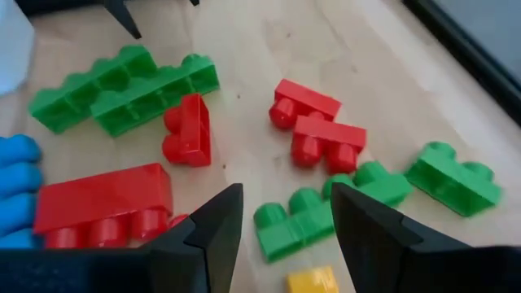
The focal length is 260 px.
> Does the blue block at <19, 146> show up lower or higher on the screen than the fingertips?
Higher
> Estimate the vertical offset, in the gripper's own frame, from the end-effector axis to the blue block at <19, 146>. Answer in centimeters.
2.5 down
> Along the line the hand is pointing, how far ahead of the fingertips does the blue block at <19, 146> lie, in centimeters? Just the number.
12.0
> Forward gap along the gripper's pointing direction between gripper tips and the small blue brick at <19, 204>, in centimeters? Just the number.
8.1
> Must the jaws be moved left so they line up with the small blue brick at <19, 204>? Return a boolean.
True
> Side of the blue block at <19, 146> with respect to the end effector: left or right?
left
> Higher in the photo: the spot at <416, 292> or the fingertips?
The fingertips
